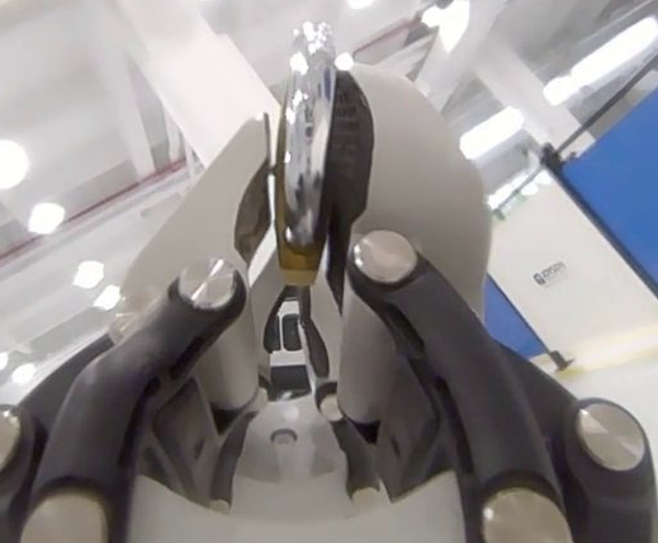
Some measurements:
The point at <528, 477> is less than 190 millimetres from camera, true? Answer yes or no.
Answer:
Yes
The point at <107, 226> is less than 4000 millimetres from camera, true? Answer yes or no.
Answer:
No
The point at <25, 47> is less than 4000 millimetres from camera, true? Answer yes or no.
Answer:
Yes
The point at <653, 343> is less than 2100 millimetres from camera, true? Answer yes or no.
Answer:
No
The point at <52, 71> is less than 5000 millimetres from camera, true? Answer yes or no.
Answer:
Yes
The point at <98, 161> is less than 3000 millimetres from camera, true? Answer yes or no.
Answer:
No
